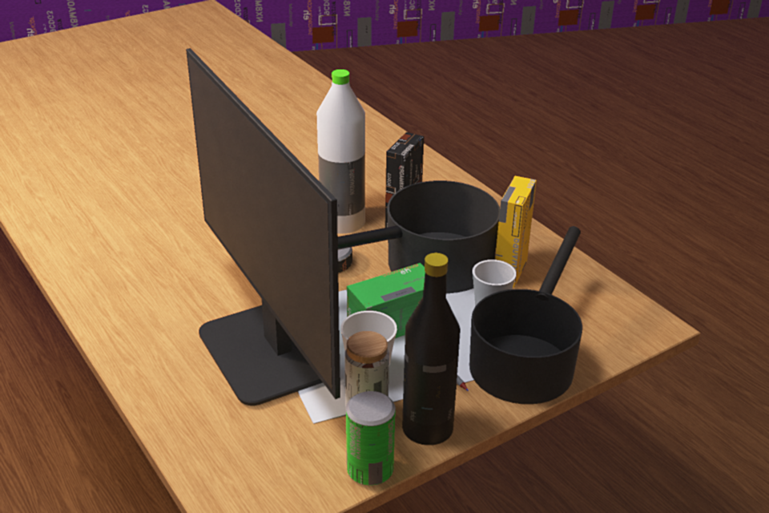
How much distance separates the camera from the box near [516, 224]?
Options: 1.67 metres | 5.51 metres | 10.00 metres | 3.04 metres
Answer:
1.67 metres
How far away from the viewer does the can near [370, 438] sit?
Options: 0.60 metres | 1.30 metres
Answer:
1.30 metres
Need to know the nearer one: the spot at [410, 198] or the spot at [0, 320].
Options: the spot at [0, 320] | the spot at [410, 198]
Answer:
the spot at [410, 198]
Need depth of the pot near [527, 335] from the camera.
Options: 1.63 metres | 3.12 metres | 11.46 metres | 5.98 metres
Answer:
1.63 metres
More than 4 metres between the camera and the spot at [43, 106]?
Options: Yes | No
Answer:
No
